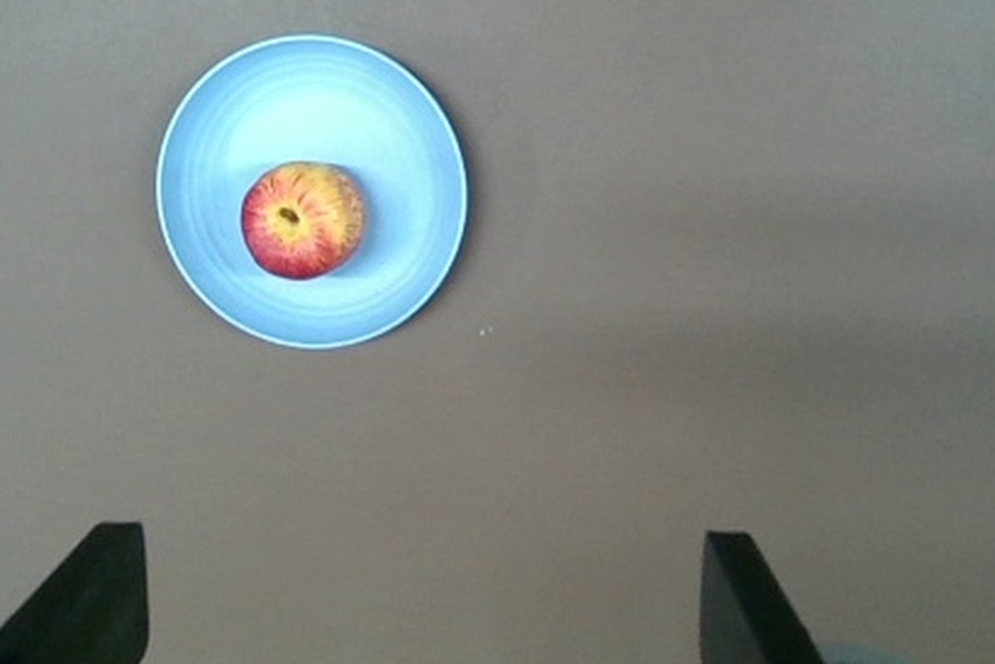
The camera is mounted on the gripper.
Q1. Judging by true size rather than image size, which is smaller: the blue plate near (301,96) or the apple near (301,211)?
A) the blue plate
B) the apple
A1. B) the apple

Q2. Which way does the apple near (301,211) have to go in the picture to reach the blue plate near (301,96)? Up or down?
A) up
B) down
A2. A) up

